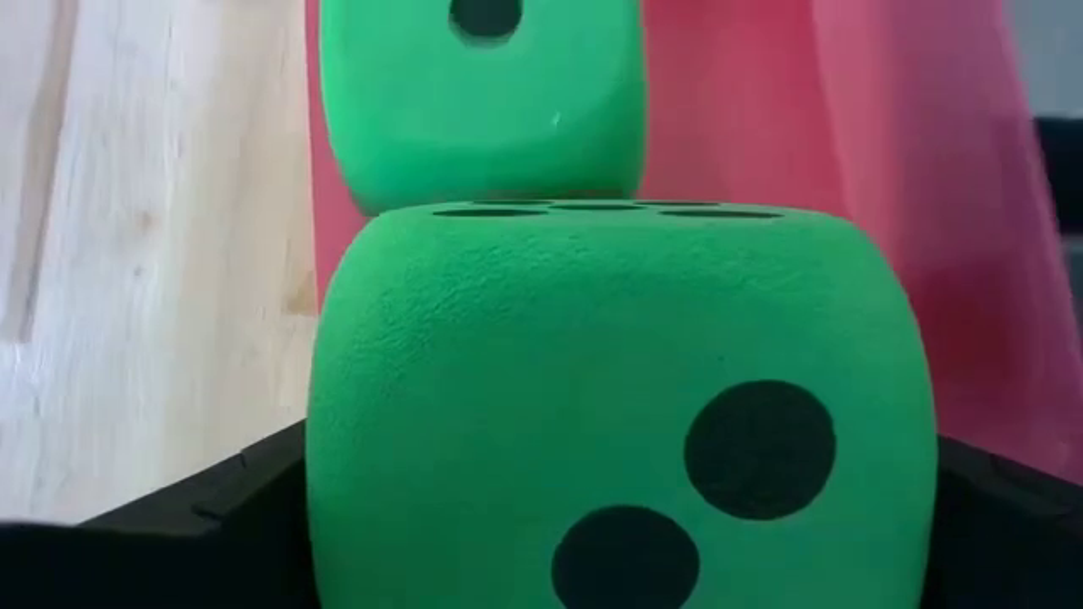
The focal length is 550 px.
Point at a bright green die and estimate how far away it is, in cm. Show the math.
Position in the image: (618, 406)
Edge pixels: (312, 405), (929, 405)
Size in pixels = 929 - 312 = 617 px
Real size ≈ 7.2 cm
Distance = focal length · real size / size in pixels = 550 · 7.2 / 617 = 6.4 cm
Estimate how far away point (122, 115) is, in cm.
20.3
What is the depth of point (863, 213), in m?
0.199
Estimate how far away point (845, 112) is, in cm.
20.4
